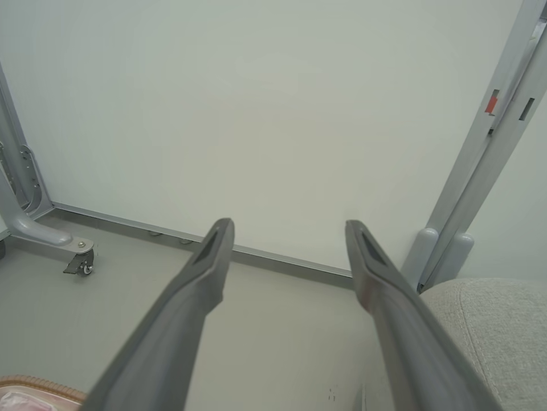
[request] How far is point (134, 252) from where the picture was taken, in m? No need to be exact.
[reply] around 0.74 m
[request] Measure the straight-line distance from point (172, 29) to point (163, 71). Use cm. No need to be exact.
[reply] around 7 cm
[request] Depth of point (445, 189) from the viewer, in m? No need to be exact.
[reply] around 0.50 m
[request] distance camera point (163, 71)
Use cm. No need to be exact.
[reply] around 51 cm
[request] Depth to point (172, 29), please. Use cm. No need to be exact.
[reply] around 47 cm
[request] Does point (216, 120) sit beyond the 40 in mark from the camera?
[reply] no
